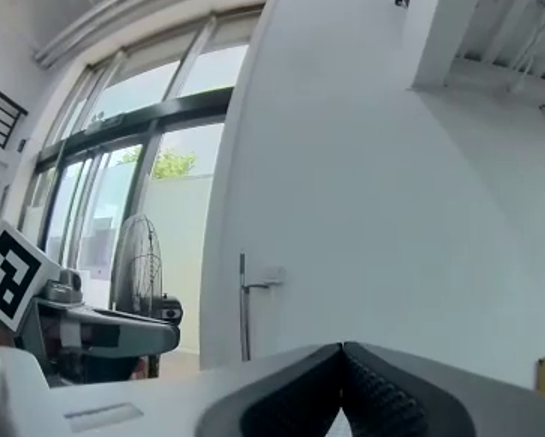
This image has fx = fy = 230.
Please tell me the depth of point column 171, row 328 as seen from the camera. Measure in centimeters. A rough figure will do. ~20 cm
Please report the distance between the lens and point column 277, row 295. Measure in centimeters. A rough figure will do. ~103 cm
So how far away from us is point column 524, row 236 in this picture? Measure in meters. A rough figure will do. ~0.71 m
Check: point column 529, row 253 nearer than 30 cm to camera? No
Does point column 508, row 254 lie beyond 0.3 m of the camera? Yes
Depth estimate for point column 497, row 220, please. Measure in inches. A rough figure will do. ~31 in
